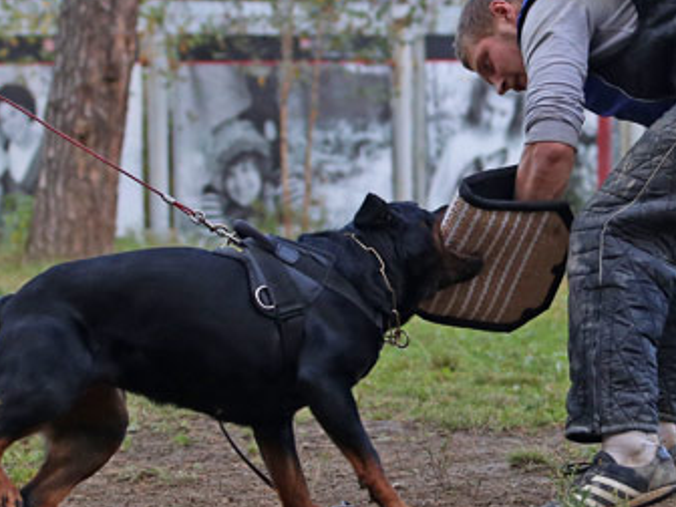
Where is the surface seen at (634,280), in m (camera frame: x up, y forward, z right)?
(-0.08, 5.06, 0.88)

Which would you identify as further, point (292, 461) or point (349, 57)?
point (349, 57)

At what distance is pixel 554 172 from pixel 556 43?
0.38 metres

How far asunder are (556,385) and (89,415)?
377 cm

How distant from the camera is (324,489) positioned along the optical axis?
6257 mm

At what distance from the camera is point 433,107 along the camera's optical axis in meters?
20.1

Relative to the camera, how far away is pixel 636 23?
521cm

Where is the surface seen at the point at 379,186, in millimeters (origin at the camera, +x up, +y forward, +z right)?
(784, 19923, 480)

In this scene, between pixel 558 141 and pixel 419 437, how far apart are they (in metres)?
2.61

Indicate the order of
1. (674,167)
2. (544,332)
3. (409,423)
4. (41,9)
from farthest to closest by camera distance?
1. (41,9)
2. (544,332)
3. (409,423)
4. (674,167)

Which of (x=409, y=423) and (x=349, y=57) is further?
(x=349, y=57)

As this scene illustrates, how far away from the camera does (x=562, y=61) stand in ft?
16.4

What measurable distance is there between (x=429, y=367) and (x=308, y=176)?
9.45 meters

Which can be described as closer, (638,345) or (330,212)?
(638,345)

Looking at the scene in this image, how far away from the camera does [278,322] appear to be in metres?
5.16

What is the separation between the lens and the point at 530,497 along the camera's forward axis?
5.77 m

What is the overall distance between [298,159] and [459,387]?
11.0 meters

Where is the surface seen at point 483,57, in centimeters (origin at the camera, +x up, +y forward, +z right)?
(62, 539, 46)

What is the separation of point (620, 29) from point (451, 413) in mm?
2962

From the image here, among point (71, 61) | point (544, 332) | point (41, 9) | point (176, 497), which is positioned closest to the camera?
point (176, 497)

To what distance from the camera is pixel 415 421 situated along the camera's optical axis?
7.76 metres

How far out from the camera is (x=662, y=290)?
5128 mm

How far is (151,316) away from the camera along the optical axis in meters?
5.06
